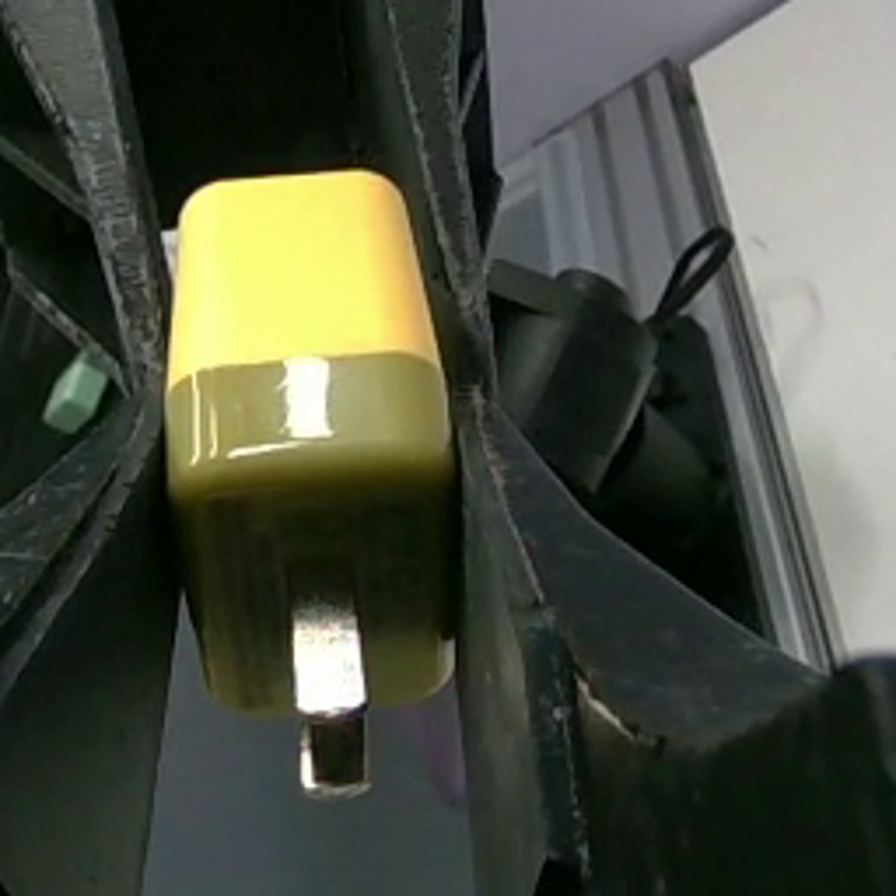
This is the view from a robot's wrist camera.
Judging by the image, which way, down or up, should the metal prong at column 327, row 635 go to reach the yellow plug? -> up
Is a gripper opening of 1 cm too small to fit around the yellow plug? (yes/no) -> yes
